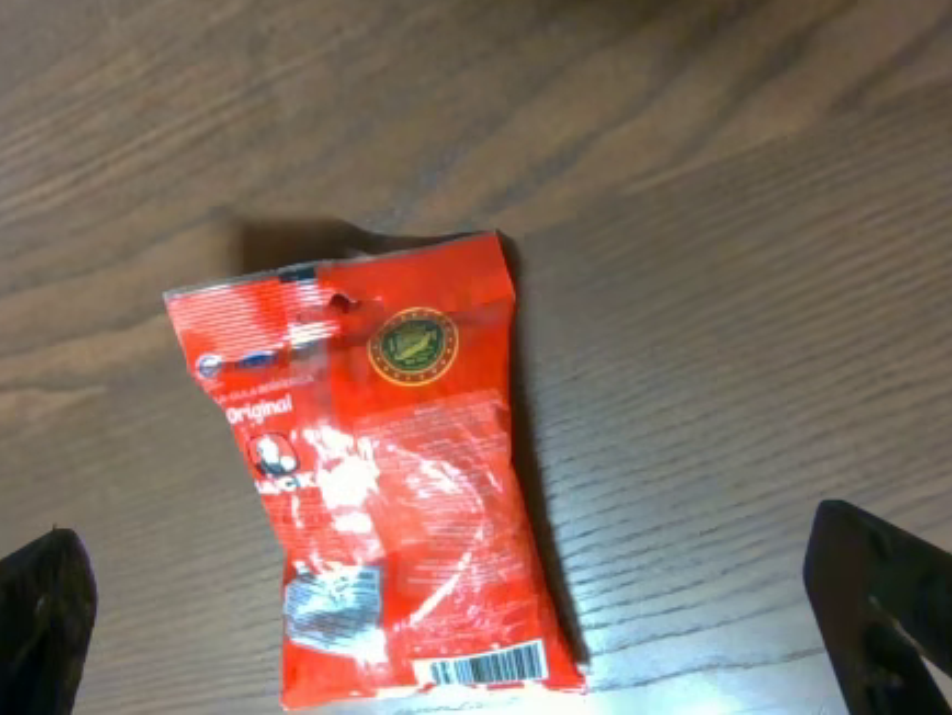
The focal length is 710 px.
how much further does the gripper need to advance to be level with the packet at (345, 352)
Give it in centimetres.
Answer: around 13.4 centimeters
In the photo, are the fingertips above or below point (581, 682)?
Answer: above
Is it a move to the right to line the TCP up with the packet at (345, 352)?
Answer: no
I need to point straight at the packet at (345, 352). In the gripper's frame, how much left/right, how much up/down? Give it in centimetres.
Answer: left: 2.8 centimeters / down: 3.5 centimeters
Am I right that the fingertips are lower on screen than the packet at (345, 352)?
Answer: yes
